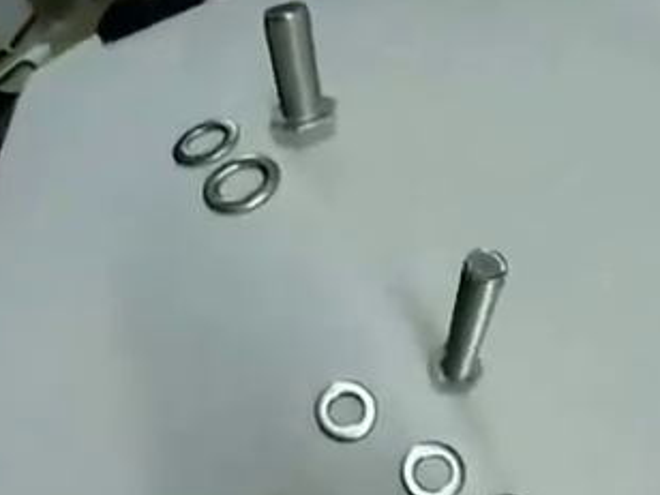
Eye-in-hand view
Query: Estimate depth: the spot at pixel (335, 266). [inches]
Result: 7 inches.
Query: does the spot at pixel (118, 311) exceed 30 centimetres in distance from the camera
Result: No.
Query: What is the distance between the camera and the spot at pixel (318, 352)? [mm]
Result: 149 millimetres.
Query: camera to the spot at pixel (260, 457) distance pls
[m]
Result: 0.13 metres.
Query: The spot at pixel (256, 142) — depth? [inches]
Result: 9 inches.
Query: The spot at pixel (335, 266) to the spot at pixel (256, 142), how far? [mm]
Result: 90 millimetres.
